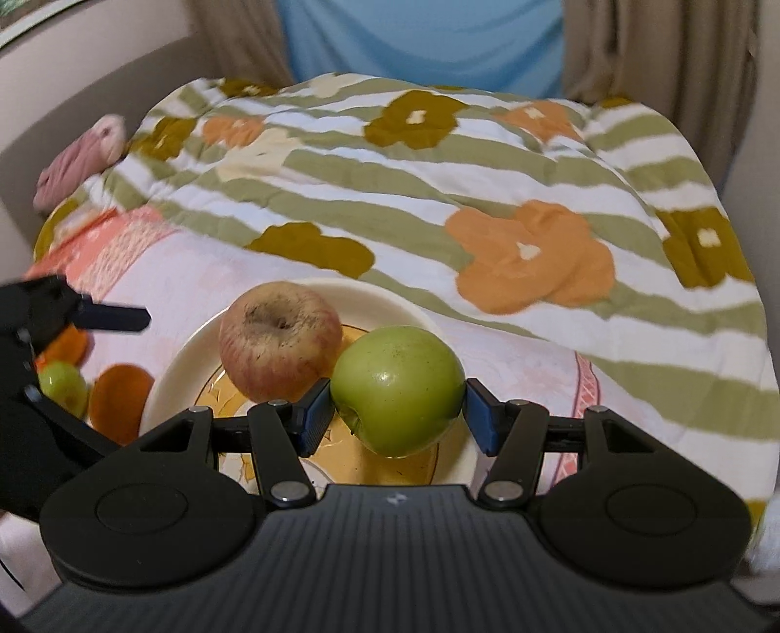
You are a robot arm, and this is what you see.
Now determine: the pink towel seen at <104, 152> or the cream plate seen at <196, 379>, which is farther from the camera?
The pink towel.
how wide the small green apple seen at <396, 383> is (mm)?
46 millimetres.
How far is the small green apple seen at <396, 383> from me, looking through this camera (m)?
0.118 metres.
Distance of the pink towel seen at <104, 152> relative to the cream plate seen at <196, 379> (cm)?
108.7 centimetres.
